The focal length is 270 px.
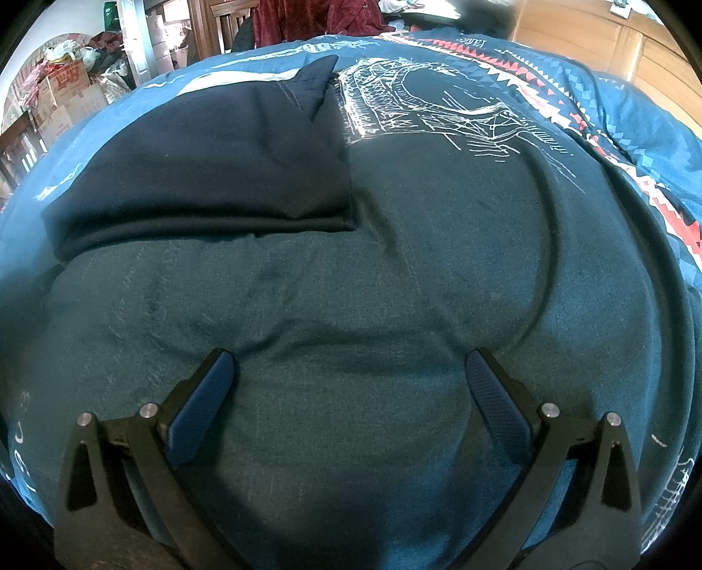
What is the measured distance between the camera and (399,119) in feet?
0.634

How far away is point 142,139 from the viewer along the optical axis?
13.9 cm

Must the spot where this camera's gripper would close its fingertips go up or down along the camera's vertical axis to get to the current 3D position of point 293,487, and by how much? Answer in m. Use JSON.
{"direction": "down", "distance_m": 0.030}

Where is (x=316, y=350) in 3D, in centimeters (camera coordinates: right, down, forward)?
(-1.1, 2.5, 9.4)

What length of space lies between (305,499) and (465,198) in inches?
5.96

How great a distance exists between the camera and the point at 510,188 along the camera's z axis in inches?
4.98

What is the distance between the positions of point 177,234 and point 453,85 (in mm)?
315

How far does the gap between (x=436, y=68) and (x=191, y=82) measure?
0.384 metres

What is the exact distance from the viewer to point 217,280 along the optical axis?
11.1 cm

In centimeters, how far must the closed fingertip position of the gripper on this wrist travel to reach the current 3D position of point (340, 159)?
11.7

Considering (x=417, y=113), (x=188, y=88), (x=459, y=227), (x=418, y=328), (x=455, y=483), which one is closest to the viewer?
(x=455, y=483)

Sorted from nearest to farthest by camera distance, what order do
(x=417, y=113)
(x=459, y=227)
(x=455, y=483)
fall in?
(x=455, y=483)
(x=459, y=227)
(x=417, y=113)

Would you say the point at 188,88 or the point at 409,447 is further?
the point at 188,88

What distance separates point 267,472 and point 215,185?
0.136 metres

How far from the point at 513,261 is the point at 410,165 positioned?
0.085 m

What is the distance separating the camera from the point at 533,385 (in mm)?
77

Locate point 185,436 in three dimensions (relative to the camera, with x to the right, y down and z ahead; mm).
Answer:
(-48, 47, 61)

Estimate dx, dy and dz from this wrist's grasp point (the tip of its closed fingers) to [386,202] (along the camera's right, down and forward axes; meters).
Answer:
(0.020, -0.077, 0.006)

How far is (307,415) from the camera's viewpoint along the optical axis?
0.081m

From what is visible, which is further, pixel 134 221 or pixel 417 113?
pixel 417 113

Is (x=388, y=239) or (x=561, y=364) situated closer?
(x=561, y=364)

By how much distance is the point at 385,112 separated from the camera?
0.671 feet

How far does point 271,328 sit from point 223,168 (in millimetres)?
100

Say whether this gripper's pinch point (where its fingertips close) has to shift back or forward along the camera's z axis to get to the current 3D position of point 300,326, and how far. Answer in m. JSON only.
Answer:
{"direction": "back", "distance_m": 0.030}

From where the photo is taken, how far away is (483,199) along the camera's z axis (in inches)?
4.98

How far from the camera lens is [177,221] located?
124mm

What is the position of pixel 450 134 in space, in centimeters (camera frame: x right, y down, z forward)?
(7.7, -10.9, 16.9)
